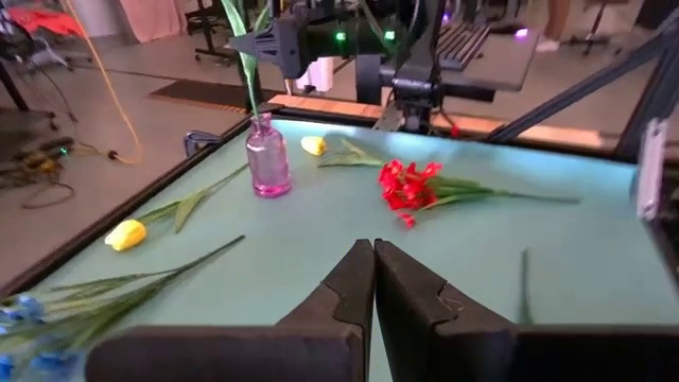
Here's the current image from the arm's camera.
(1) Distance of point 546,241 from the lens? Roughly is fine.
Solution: 0.46 metres
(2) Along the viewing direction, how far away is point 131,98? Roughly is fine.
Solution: 3.36 metres
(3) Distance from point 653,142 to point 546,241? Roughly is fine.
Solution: 0.25 metres
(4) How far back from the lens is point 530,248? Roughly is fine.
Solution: 0.45 metres
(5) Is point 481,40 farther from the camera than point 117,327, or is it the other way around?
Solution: point 481,40
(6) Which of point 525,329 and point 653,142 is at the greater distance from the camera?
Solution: point 653,142
